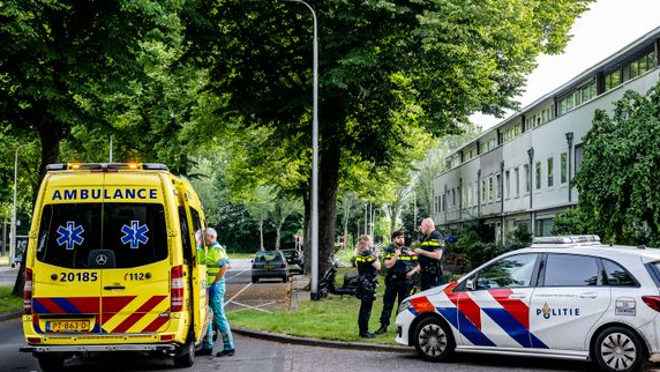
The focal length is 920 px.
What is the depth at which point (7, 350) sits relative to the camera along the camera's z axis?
14787 mm

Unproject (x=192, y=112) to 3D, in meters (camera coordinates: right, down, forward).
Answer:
(-4.83, -2.57, 32.33)

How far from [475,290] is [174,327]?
4022 millimetres

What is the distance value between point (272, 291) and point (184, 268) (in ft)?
67.8

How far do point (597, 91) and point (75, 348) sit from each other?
98.0ft

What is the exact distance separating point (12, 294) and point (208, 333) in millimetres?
14565

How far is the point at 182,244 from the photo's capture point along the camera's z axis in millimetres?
11701

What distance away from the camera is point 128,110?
33.9 meters

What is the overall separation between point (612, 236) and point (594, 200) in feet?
2.86

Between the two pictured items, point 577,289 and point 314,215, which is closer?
point 577,289

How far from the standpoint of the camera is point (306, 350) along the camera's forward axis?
14250mm

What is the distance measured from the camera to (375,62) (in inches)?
925

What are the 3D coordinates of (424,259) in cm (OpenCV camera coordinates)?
(156, 122, 1518)

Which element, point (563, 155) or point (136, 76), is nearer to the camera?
point (136, 76)

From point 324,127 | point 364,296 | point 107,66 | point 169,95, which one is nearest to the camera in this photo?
point 364,296

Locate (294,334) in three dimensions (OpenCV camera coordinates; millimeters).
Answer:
(-604, 2550, 15804)

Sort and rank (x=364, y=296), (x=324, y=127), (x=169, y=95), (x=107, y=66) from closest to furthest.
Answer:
(x=364, y=296), (x=107, y=66), (x=324, y=127), (x=169, y=95)

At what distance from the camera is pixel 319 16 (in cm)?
2546

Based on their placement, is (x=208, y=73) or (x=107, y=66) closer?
(x=107, y=66)

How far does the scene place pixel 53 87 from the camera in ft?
70.4

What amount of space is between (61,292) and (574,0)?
24.8m

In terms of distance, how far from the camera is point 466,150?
68.9 m

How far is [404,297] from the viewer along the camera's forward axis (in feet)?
49.6
